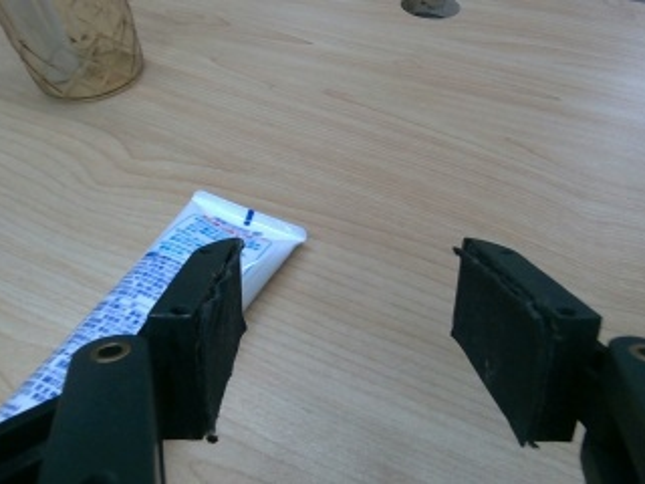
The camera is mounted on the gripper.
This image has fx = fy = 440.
**Question:** Tell me the distance from the camera to pixel [635, 134].
**Answer:** approx. 264 millimetres

**Question:** Does pixel [117, 339] or pixel [585, 130] sit farther from the camera?
**Answer:** pixel [585, 130]

**Question:** Find the depth of pixel [45, 351].
**Answer:** approx. 171 millimetres

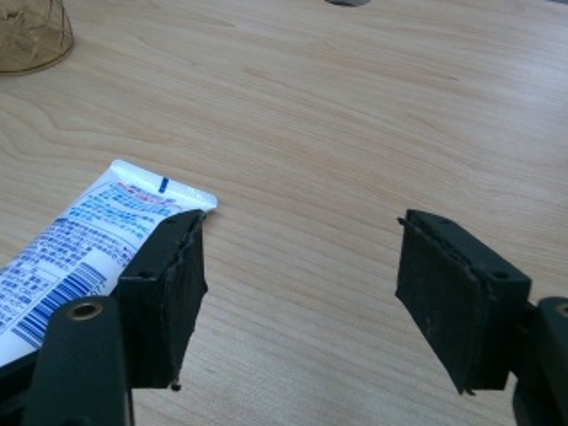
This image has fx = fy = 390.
**Question:** Tell me the distance from the camera to pixel [135, 267].
**Answer:** approx. 72 millimetres

**Question:** Does pixel [244, 405] or pixel [57, 203] sit farther from the camera?
**Answer:** pixel [57, 203]

**Question:** Find the depth of pixel [354, 386].
**Answer:** approx. 145 millimetres

